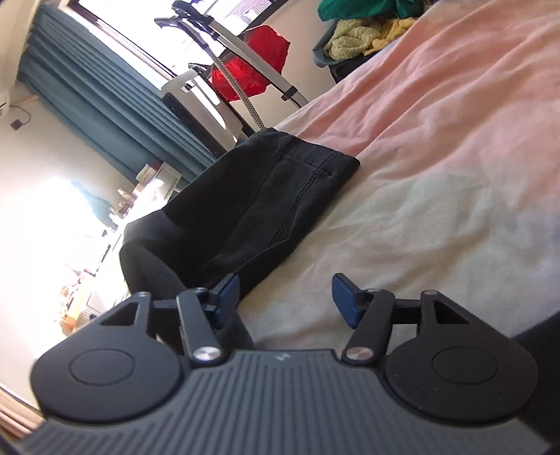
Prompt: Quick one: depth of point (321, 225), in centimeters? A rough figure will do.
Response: Depth: 24 cm.

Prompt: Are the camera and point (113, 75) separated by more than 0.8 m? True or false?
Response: true

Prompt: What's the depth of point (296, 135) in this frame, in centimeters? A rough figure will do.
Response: The depth is 36 cm.

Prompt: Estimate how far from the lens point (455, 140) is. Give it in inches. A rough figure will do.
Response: Roughly 7 in.

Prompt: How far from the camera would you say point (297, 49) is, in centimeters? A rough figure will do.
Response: Roughly 130 cm.

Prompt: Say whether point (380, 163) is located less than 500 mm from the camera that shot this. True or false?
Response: true

